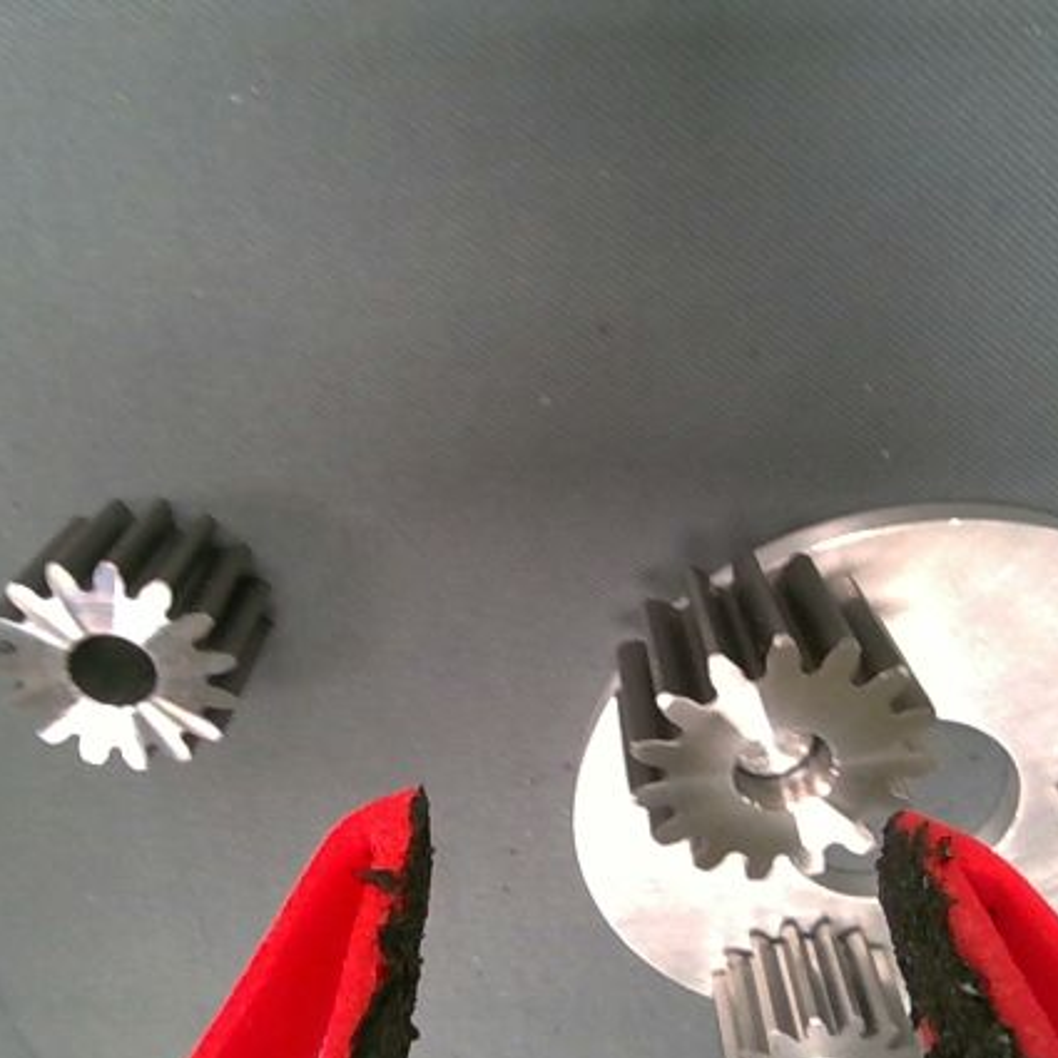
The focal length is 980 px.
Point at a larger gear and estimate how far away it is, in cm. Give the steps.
Location: (775, 708)
Endpoints: (698, 574), (828, 848)
Apparent span = sqrt((828 - 698)^2 + (848 - 574)^2) = 303 px
True span ≈ 5.2 cm
Distance from the camera = focal length * true span / apparent span = 980 * 5.2 / 303 = 16.8 cm
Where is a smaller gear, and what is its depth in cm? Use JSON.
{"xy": [817, 1044], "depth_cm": 20.9}
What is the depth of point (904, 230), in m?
0.155
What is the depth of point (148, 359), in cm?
16.4
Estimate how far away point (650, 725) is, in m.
0.161
